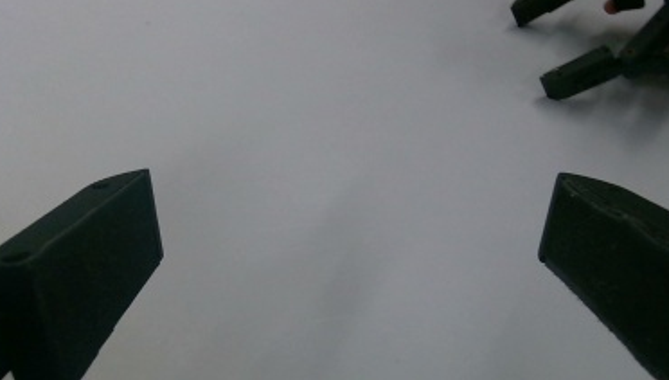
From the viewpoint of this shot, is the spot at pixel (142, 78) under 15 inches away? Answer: yes
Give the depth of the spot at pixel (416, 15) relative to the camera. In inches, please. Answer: About 12.4 inches.
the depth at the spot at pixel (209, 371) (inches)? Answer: Depth: 6.5 inches.
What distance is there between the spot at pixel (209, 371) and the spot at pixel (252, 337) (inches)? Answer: Just about 0.9 inches.
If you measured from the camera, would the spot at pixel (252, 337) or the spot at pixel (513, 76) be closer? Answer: The spot at pixel (252, 337) is in front.
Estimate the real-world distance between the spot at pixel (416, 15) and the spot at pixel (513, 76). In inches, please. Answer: 3.6 inches or so.
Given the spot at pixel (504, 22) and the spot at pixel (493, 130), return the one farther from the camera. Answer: The spot at pixel (504, 22).
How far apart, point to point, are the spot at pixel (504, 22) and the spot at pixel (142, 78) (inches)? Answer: I get 11.0 inches.
